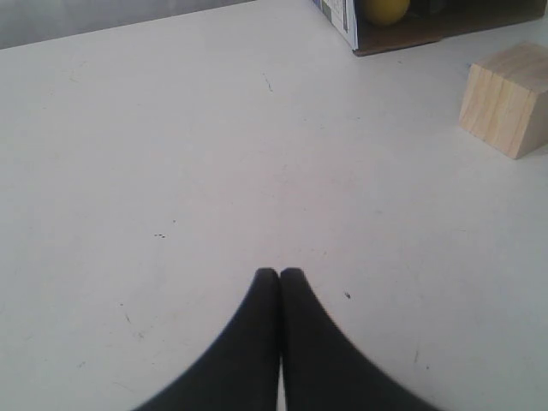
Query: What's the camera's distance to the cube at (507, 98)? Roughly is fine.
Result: I'd estimate 37 centimetres.
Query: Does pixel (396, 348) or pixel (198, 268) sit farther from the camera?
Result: Looks like pixel (198, 268).
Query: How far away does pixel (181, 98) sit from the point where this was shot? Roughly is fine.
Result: 52 centimetres.
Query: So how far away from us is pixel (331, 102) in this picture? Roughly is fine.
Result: Close to 48 centimetres.
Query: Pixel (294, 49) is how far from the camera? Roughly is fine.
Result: 59 centimetres.
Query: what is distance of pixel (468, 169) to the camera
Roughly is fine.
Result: Approximately 37 centimetres.
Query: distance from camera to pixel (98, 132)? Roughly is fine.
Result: Close to 48 centimetres.
